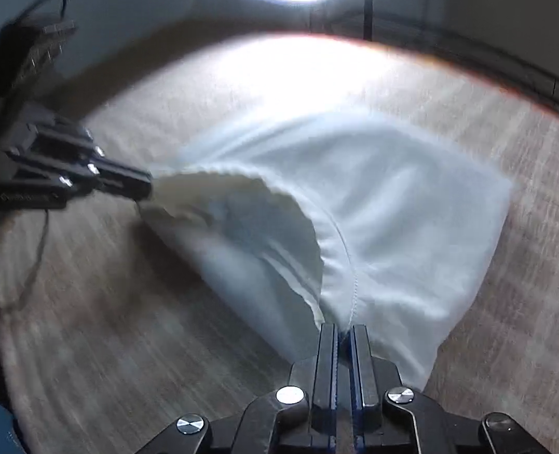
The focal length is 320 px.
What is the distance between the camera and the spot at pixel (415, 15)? 115.1 cm.
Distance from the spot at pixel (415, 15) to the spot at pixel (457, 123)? 129.8 cm.
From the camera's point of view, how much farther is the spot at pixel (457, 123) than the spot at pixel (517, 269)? 11.9 cm.
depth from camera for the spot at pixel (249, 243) 19.3 cm.
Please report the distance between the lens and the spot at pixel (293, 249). 17.4 cm.
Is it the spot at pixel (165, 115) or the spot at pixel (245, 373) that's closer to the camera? The spot at pixel (245, 373).
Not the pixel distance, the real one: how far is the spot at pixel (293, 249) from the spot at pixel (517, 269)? 15.1 cm.
